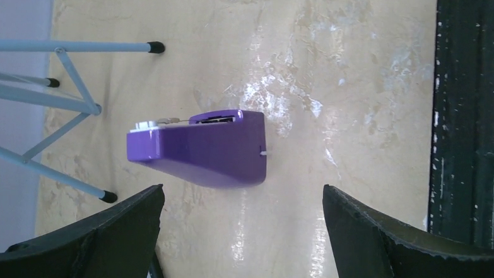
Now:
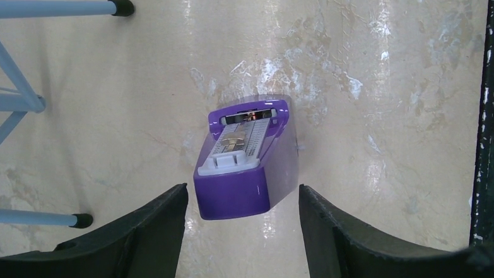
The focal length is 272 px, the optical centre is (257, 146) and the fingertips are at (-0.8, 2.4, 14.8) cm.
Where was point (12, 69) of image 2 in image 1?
[80, 83]
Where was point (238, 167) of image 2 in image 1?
[148, 128]
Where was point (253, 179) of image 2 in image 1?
[157, 136]
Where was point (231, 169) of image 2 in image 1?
[145, 129]
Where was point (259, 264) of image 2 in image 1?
[228, 254]
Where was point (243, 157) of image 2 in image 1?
[155, 122]
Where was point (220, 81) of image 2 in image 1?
[214, 99]
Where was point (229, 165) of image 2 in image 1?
[145, 127]
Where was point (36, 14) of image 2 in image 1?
[96, 50]
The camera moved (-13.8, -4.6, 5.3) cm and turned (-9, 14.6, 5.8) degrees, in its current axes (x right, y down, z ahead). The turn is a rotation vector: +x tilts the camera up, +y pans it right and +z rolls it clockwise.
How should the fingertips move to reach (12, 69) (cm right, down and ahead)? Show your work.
Same point in image 1: (80, 83)
Lens distortion: small
Corrected for the turn = (80, 83) rotated by (9, -14.6, -5.8) degrees = (-67, 41)
Disparity in x = -67 - 12 = -79 px
Pixels from centre = -67 - 257 = -324 px
Depth = (focal length * move right - pixels from centre * move ahead) / disparity = (272 * (-13.8) - (-324) * 5.3) / (-79) = (-3753.6 - (-1717.2)) / (-79) = -2036.4 / (-79) = 25.8 cm
Right of the camera ≈ -23.6 cm
Down from the camera ≈ -7.3 cm
Offset = (right, down, depth) - fingertips = (-23.6, -7.3, 25.8) - (-0.8, 2.4, 14.8) = (-22.8, -9.7, 11.0) cm
Would closing now pinch that exact spot? no
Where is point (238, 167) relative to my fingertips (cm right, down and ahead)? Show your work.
Same point in image 1: (148, 128)
Lens distortion: small
Corrected for the turn = (148, 128) rotated by (9, -14.6, -5.8) degrees = (48, 95)
Disparity in x = 48 - 238 = -190 px
Pixels from centre = 48 - 257 = -209 px
Depth = (focal length * move right - pixels from centre * move ahead) / disparity = (272 * (-13.8) - (-209) * 5.3) / (-190) = (-3753.6 - (-1107.7)) / (-190) = -2645.9 / (-190) = 13.9 cm
Right of the camera = (x - centre x) * depth / focal length = (238 - 257) * 13.9 / 272 = -1.0 cm
Down from the camera = (y - centre y) * depth / focal length = (167 - 146) * 13.9 / 272 = 1.1 cm
Offset = (right, down, depth) - fingertips = (-1.0, 1.1, 13.9) - (-0.8, 2.4, 14.8) = (-0.2, -1.3, -0.9) cm
Would closing now pinch that exact spot? maybe
